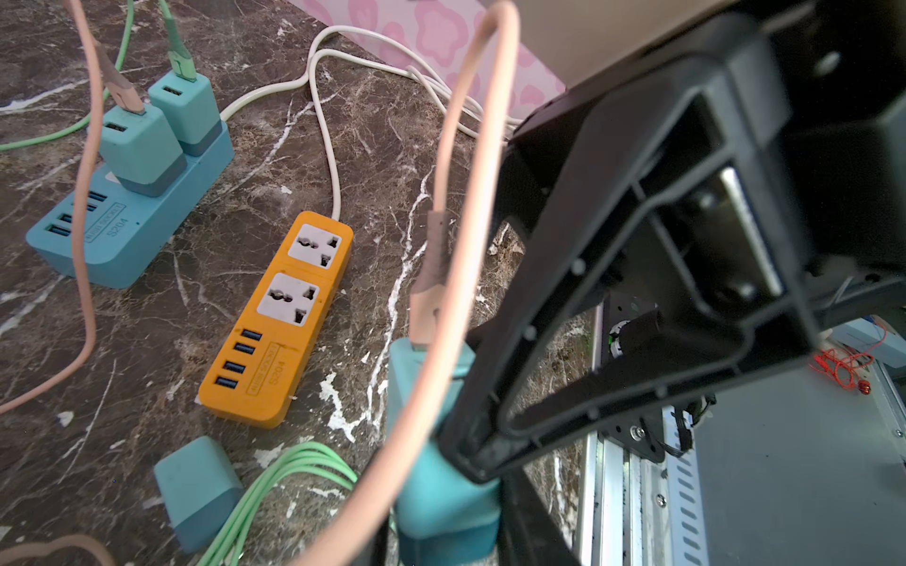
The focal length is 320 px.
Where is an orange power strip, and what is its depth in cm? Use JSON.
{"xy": [279, 344], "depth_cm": 22.1}
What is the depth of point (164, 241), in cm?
25.3
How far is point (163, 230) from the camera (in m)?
0.250
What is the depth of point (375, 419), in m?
0.248
